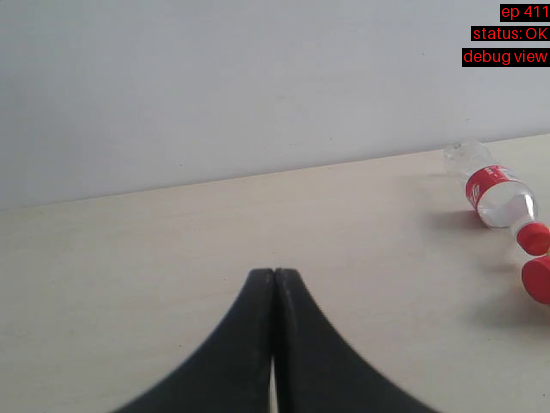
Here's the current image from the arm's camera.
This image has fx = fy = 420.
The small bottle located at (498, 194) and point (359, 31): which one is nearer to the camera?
the small bottle located at (498, 194)

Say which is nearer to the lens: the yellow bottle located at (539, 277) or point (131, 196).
the yellow bottle located at (539, 277)

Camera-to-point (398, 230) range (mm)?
about 523 mm

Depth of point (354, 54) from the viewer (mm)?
about 647 mm

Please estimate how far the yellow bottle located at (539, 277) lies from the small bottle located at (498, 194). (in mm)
about 130 mm

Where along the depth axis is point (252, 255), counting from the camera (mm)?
about 498 mm

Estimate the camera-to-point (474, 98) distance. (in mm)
about 720 mm

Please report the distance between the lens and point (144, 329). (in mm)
about 405 mm

